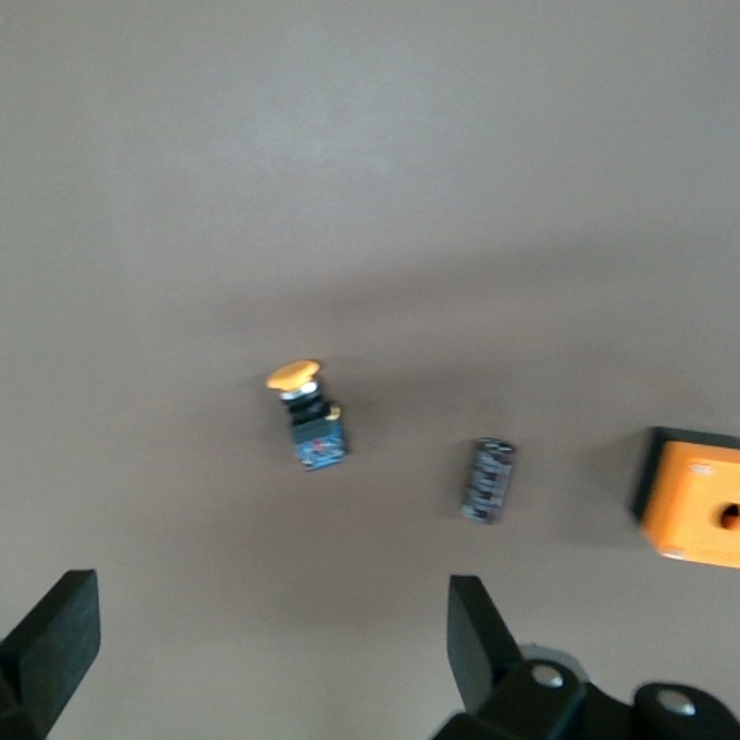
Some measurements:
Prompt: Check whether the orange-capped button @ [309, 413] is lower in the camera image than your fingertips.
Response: no

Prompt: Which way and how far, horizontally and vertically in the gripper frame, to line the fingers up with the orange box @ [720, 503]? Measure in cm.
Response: 28.8 to the right, 5.8 down

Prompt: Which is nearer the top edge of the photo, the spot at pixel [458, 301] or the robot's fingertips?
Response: the spot at pixel [458, 301]

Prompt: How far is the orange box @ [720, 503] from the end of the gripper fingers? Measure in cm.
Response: 37.5

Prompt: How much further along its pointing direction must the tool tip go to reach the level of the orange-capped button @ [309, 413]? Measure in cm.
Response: 28.7

